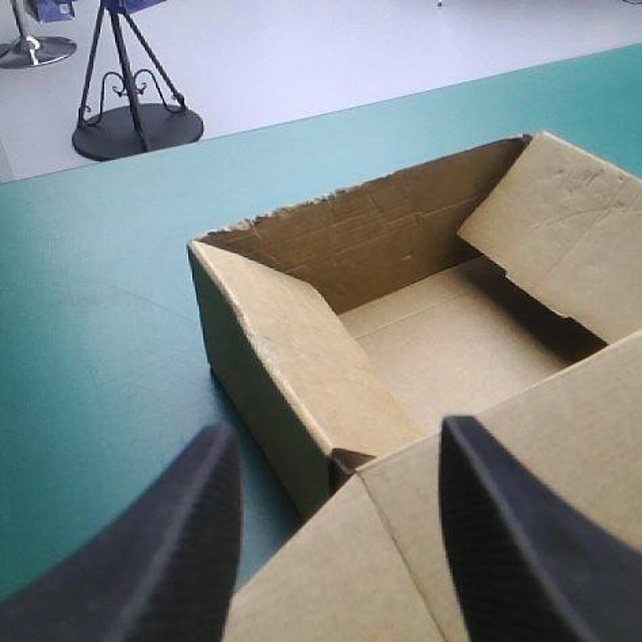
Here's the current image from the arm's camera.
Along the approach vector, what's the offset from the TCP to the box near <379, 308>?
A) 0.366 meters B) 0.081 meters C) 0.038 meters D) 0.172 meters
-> A)
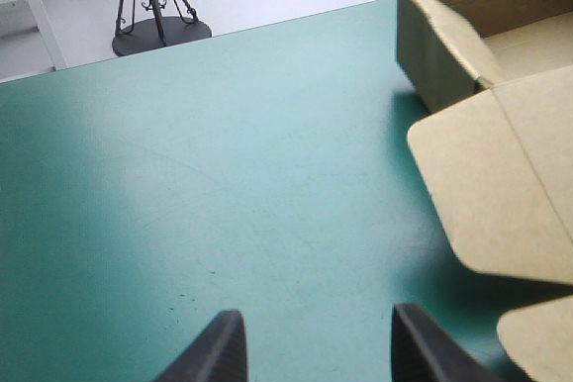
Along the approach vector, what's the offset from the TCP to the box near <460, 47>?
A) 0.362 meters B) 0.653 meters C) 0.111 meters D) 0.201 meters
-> A)
